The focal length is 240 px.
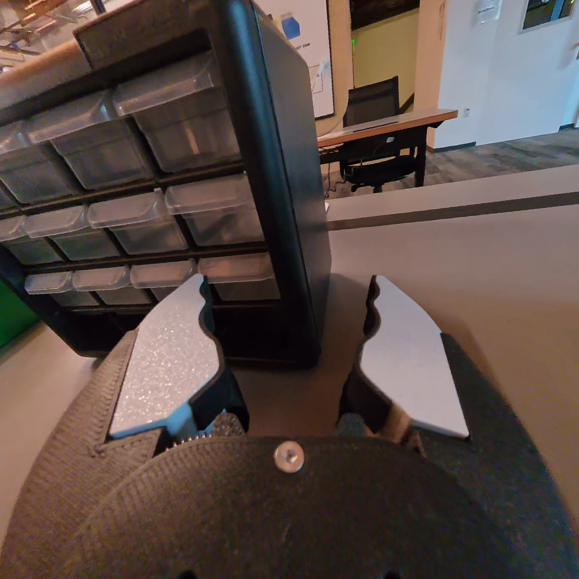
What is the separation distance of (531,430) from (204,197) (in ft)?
0.732

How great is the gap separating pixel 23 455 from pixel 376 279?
295mm

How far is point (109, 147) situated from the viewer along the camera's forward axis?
0.131m

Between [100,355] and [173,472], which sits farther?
[100,355]

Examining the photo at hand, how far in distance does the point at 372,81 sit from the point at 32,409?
655.1cm

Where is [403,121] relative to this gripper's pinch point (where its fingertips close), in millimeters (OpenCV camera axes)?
(655, -958, 1249)

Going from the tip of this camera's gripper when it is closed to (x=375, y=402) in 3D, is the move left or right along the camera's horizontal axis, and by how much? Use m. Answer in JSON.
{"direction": "right", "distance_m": 0.024}

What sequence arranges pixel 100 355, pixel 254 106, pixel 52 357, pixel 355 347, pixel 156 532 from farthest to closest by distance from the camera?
pixel 52 357, pixel 100 355, pixel 355 347, pixel 254 106, pixel 156 532

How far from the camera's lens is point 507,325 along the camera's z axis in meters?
0.198

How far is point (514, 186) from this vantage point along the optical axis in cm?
42.4

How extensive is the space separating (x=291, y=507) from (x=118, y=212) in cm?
16.8

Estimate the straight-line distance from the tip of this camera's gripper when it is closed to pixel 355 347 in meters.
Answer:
0.106

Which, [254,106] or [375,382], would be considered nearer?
[375,382]

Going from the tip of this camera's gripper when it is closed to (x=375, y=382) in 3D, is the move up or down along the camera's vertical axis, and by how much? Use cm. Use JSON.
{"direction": "down", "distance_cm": 3.5}

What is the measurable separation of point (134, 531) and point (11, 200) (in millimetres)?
232

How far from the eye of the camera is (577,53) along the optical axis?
2928 mm

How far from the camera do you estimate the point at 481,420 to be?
0.199 feet

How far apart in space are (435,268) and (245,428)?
25.7cm

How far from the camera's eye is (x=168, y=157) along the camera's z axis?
12.8cm

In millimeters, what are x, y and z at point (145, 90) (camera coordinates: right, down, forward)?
(-62, -85, 104)

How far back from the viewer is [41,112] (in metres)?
0.124

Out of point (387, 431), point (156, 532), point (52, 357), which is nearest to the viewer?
point (156, 532)

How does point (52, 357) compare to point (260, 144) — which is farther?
point (52, 357)

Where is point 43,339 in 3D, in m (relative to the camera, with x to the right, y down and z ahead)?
(-0.333, 0.067, 0.329)

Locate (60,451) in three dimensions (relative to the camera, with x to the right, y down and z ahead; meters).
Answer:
(-0.051, 0.036, 0.054)

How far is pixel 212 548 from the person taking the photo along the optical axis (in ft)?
0.127

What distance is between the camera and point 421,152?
5.307ft
